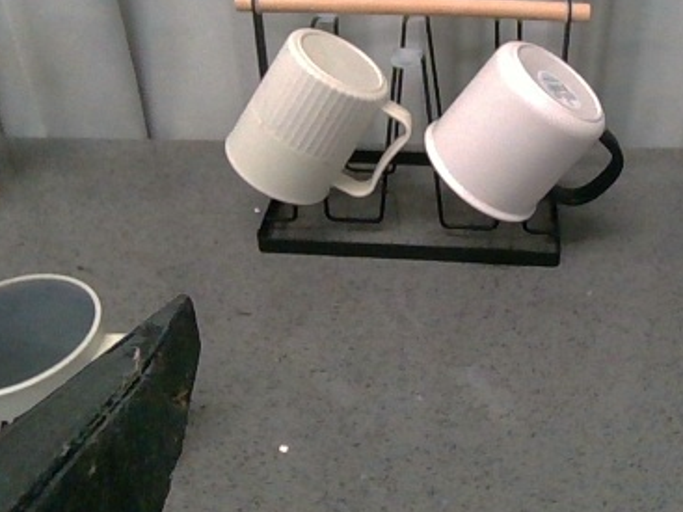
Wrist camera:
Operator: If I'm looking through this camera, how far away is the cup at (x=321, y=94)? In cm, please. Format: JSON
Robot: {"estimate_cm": 46.4}
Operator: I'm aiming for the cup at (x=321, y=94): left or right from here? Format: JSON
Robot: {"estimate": "left"}
